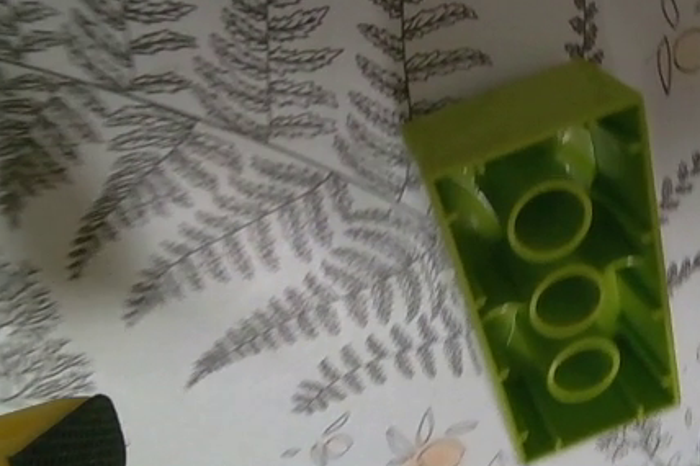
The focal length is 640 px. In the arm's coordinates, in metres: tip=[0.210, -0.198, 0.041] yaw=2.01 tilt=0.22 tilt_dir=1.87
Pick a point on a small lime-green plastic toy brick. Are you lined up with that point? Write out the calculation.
Small lime-green plastic toy brick: at (535, 165)
Spot straight below the gripper: (372, 300)
Gap right in the picture ≈ 0.022 m
Gap up in the picture ≈ 0.034 m
Picture right, in the arm's axes = (cos(yaw), sin(yaw)) = (cos(2.01), sin(2.01)) = (-0.425, 0.905)
Picture up, in the arm's axes = (-sin(yaw), cos(yaw)) = (-0.905, -0.425)
Move = gap right × picture right + gap up × picture up = 0.022 × (-0.425, 0.905) + 0.034 × (-0.905, -0.425) = (-0.040, 0.005) m
Goal = tip + move = (0.210, -0.198) + (-0.040, 0.005) = (0.170, -0.193) m
Distance to move = √((-0.040)² + 0.005²) = 0.040 m
Lined up (within 0.02 m)? 0.040 ≥ 0.02, so no
